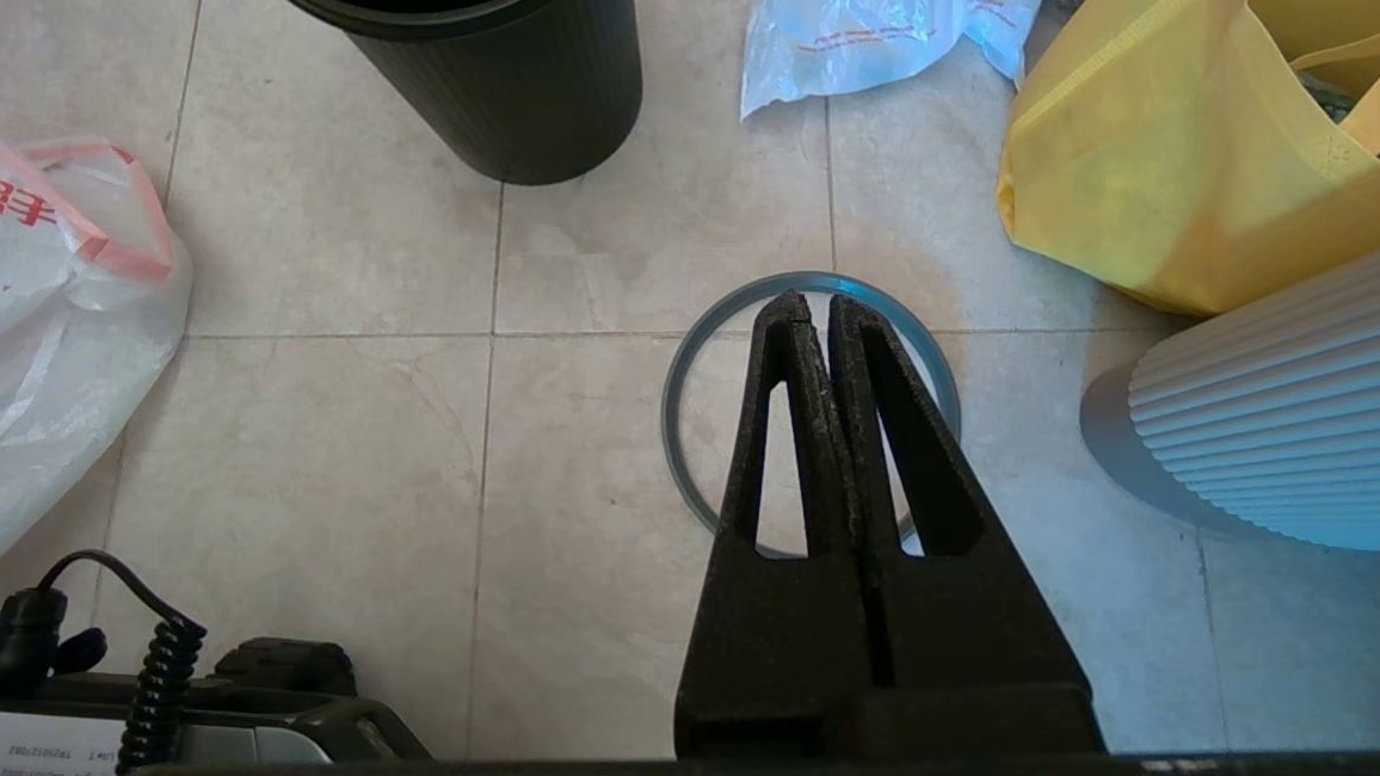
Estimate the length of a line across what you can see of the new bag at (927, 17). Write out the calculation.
Physical span: about 25.6 cm
Edge pixels: (751, 17), (1036, 17)
Span in pixels = 1036 - 751 = 285 px
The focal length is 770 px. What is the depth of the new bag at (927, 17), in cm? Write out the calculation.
Depth = focal length * physical span / span in pixels = 770 * 25.6 / 285 = 69.2 cm
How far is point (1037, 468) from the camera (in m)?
0.67
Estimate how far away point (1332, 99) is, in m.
0.49
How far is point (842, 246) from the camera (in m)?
0.70
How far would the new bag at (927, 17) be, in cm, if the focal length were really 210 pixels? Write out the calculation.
Depth = focal length * physical span / span in pixels = 210 * 25.6 / 285 = 18.9 cm
